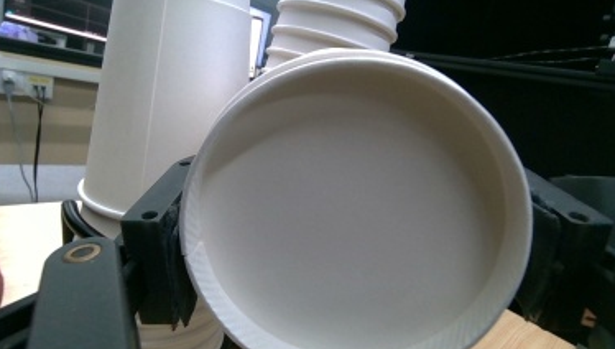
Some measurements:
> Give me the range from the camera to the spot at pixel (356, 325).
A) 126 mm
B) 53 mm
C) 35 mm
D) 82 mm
D
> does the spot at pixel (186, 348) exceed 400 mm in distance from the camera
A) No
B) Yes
A
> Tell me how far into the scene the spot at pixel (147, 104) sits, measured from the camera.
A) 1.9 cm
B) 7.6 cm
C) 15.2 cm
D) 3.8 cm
C
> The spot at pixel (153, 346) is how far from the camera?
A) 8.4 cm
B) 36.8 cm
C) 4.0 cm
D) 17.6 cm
D
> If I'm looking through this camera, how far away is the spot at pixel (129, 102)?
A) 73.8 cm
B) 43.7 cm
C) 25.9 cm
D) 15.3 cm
D
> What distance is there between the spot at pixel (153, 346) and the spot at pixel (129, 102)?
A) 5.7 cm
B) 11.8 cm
B
